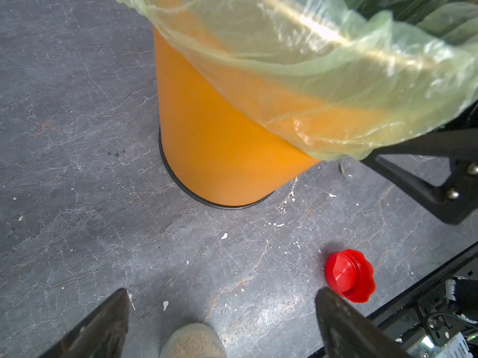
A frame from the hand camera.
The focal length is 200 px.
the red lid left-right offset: 21.4 cm right.
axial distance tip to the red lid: 16.9 cm.
